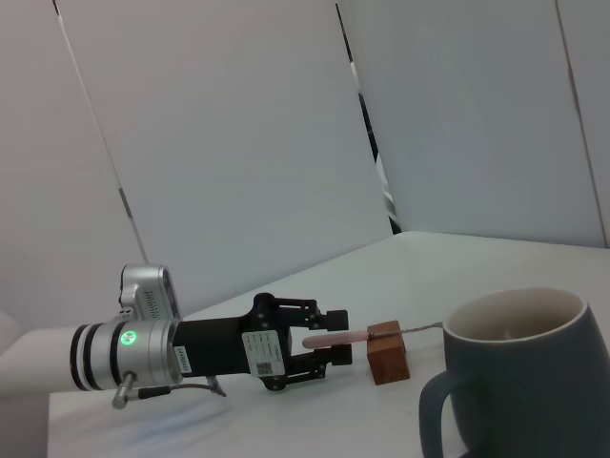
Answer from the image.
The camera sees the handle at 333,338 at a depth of 523 millimeters.
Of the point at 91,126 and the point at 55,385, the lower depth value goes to the point at 55,385.
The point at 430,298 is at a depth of 655 millimeters.
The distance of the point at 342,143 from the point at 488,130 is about 283 millimeters.
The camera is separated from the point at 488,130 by 753 millimeters.
